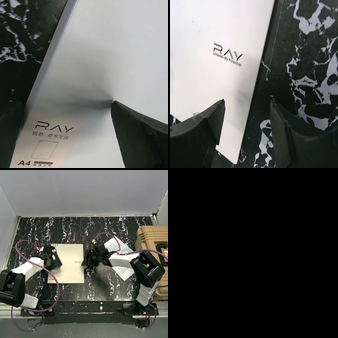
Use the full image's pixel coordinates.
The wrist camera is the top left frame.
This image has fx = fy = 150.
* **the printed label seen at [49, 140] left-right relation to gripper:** left
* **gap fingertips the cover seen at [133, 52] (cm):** 7.7
